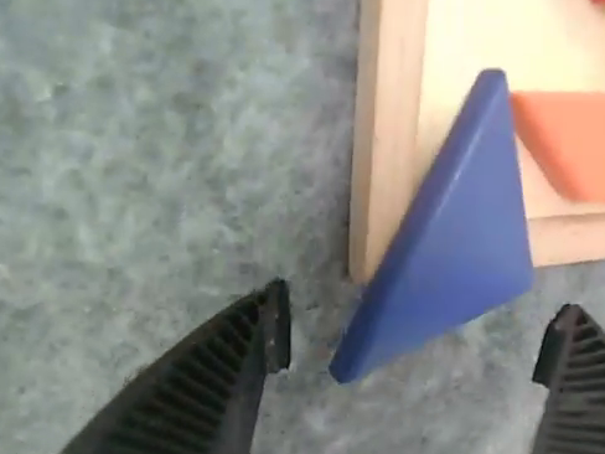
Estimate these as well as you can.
What distance separates point (169, 137) from the camera? No need to be exact.
Answer: 10 centimetres.
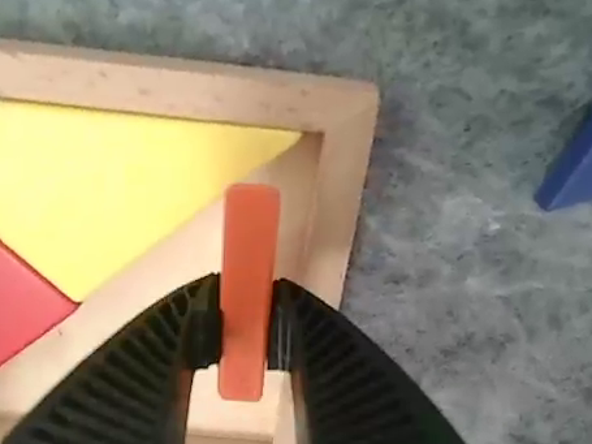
What distance separates point (337, 270) from the camera? No need to be exact.
Answer: 14 centimetres.
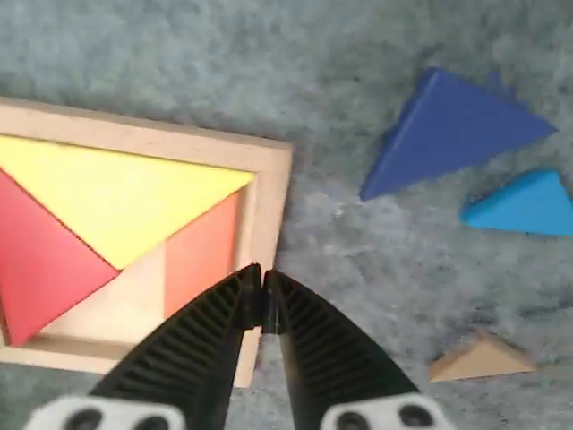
What distance separates point (401, 312) from the camera? No need to be exact.
Answer: 18 centimetres.
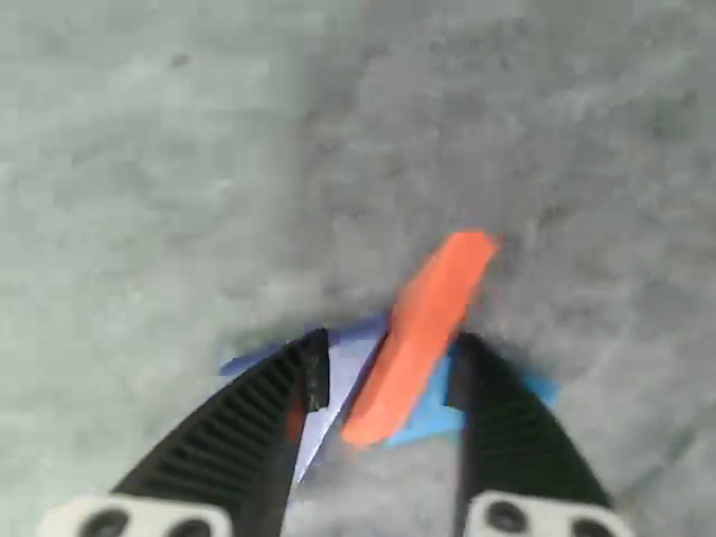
What distance separates point (215, 316) from the camera? No need to be exact.
Answer: 14 centimetres.
